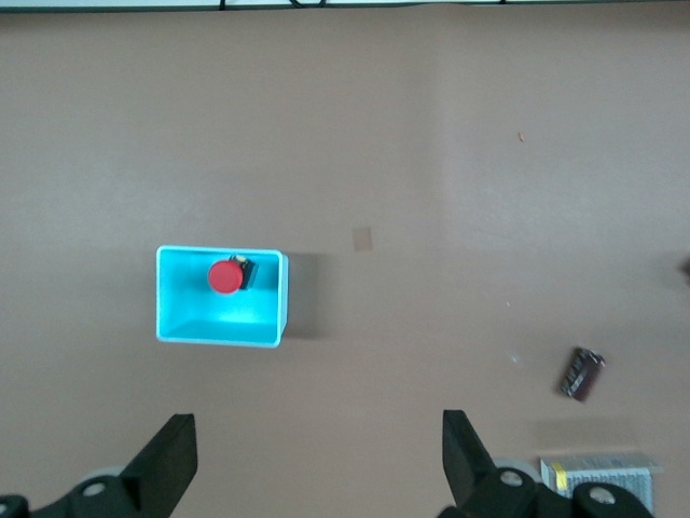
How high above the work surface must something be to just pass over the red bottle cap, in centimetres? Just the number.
8.0
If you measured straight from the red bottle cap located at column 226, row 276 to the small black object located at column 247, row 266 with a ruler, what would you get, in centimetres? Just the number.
4.3
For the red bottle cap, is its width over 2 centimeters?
Yes
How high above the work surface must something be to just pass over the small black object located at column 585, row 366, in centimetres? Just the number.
2.2
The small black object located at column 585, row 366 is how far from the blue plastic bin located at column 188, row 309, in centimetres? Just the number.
50.1
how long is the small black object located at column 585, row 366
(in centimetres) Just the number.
6.1
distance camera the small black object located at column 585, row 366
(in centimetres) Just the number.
50.4
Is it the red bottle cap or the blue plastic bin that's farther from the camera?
blue plastic bin
